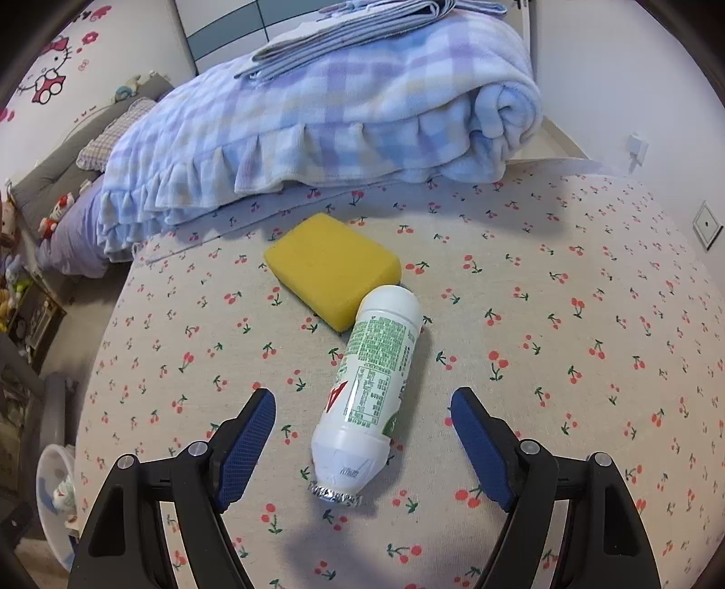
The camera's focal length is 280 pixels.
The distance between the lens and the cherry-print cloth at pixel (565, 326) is 15.6 centimeters.
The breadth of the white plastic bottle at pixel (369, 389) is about 3.3 centimeters.
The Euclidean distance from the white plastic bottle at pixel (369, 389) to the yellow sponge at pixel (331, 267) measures 8.6 centimeters.
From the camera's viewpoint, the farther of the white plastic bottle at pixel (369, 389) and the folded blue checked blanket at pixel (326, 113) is the folded blue checked blanket.
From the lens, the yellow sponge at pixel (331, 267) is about 17.5 centimeters away.
